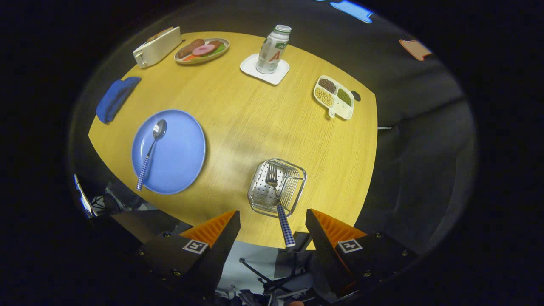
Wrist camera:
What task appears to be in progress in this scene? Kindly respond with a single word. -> Tidying
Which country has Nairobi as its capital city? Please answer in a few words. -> The Republic of Kenya
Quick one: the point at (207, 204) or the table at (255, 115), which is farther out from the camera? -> the table at (255, 115)
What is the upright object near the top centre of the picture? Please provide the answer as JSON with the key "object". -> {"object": "can"}
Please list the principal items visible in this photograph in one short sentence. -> The photograph shows a blue plate with a spoon, a wire basket with a fork, a can on a white base, a divided dish, a plate of food, a pale box-like object and a dark blue object on a table.
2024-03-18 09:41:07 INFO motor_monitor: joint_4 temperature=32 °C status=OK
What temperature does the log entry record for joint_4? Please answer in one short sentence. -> The log entry records a temperature of 32 °C for joint_4.
